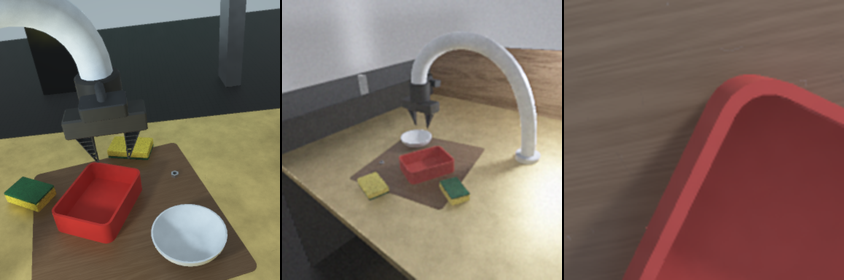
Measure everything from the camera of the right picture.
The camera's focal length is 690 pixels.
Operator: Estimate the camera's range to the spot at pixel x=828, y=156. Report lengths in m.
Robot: 0.29
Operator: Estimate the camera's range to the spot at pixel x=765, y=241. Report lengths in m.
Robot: 0.29
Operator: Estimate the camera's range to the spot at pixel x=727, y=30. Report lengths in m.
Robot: 0.28
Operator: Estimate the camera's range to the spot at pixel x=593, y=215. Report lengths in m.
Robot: 0.28
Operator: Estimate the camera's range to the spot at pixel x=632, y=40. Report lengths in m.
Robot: 0.28
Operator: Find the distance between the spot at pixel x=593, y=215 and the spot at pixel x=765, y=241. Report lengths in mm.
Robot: 73
